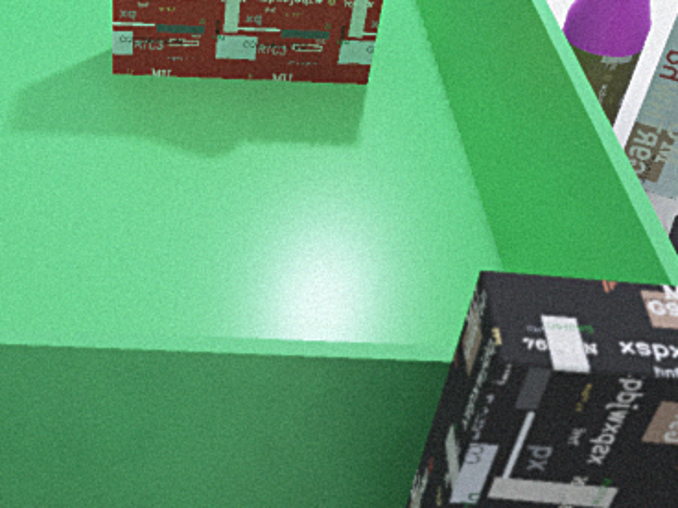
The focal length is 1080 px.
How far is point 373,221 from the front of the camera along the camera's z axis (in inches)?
24.30

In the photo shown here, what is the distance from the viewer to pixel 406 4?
83.0 cm

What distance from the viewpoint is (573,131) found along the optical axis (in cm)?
51.6

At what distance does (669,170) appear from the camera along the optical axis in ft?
2.194

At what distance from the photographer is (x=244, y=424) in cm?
37.6

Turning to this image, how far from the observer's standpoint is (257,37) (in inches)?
27.60

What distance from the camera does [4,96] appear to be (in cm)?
66.8

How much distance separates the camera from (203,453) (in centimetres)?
38.4
